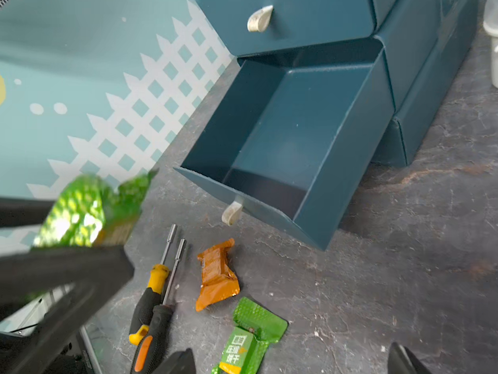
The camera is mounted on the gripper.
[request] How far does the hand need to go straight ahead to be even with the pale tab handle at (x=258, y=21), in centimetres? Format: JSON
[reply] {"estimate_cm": 21.1}
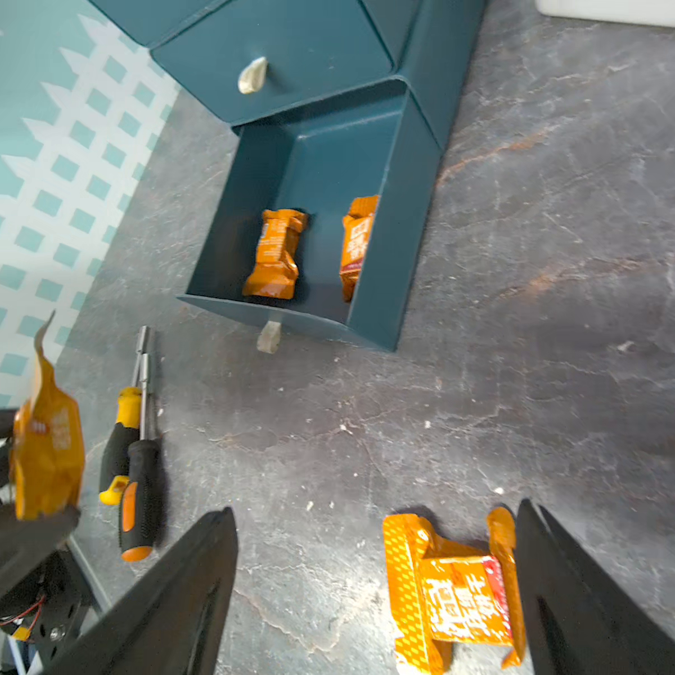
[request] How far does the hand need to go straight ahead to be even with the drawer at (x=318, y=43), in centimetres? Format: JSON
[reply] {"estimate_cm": 22.2}
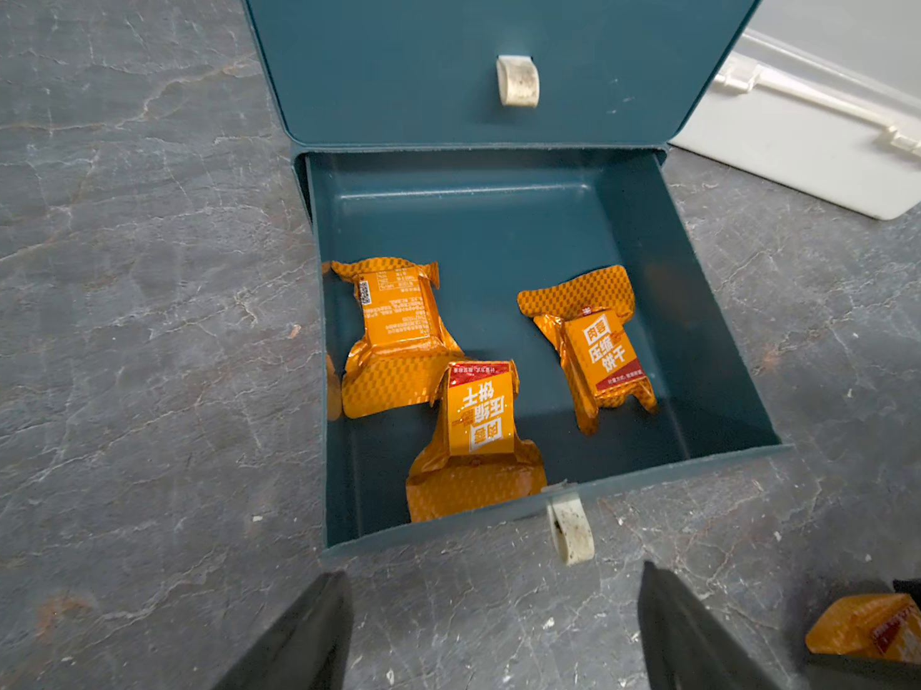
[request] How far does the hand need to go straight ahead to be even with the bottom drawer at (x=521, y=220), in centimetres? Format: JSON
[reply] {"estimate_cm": 22.7}
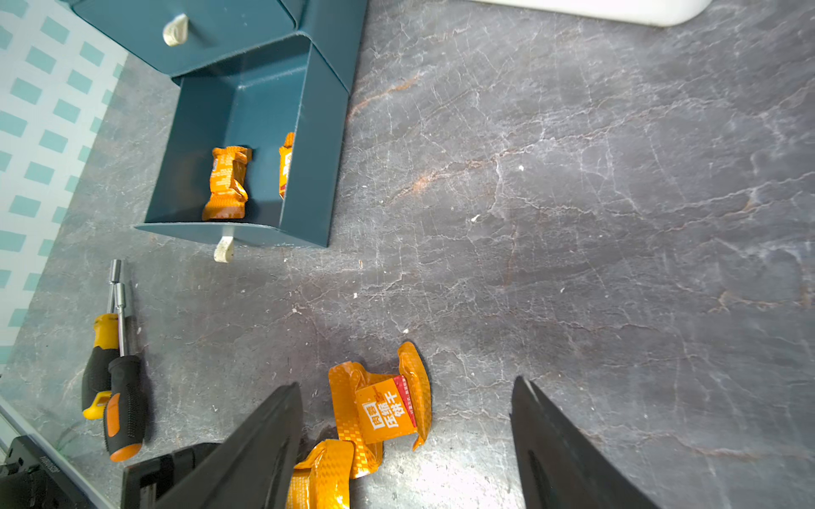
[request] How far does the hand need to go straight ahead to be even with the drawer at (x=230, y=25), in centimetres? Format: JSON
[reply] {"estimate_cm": 22.0}
